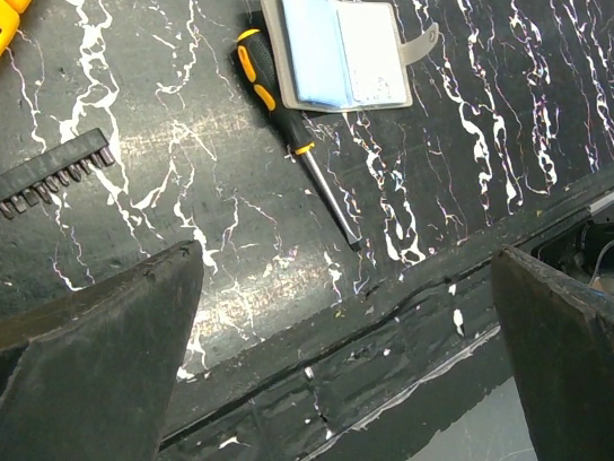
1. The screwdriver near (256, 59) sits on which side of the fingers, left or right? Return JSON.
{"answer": "left"}
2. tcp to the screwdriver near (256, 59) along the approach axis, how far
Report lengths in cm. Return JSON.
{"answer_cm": 23.3}
